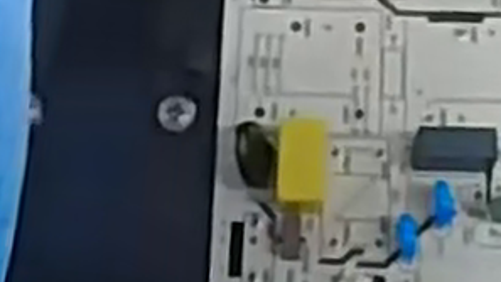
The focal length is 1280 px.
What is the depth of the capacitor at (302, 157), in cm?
28.2
